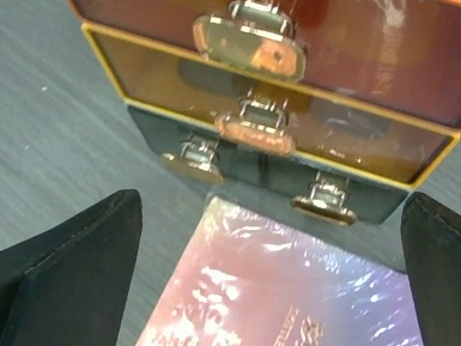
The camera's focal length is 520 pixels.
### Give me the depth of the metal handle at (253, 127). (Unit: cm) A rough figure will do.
Its depth is about 23 centimeters.

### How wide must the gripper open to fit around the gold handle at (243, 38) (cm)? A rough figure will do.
It measures about 4 centimeters.

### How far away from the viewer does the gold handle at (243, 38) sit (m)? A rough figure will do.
Around 0.18 meters.

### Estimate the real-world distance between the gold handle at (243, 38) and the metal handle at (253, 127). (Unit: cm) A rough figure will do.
Looks like 6 centimeters.

